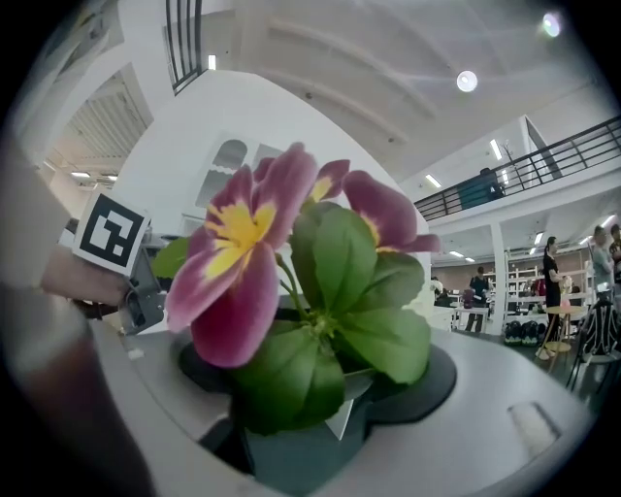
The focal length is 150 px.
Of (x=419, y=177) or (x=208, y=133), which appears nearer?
(x=208, y=133)

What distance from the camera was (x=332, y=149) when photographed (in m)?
1.483

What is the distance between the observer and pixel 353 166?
1576mm

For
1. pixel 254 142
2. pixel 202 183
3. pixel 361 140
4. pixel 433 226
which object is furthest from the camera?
pixel 361 140

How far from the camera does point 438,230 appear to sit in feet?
10.425

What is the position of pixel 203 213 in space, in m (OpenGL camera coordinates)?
(-0.602, 0.177, -0.692)

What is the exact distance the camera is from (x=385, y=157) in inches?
166.64

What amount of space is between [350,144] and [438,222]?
3309 millimetres

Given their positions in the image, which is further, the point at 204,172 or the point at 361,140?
the point at 361,140

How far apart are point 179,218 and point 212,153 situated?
1.513 ft

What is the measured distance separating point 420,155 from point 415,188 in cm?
112.8

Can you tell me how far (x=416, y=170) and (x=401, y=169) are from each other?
53.9cm

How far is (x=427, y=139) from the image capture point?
320.6 centimetres

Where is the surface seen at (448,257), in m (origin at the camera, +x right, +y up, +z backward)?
(4.372, -0.407, -3.673)

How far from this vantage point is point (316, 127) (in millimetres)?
1472

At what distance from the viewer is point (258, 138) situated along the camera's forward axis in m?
0.931

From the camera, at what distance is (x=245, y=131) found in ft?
2.870

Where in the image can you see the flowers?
(291, 261)
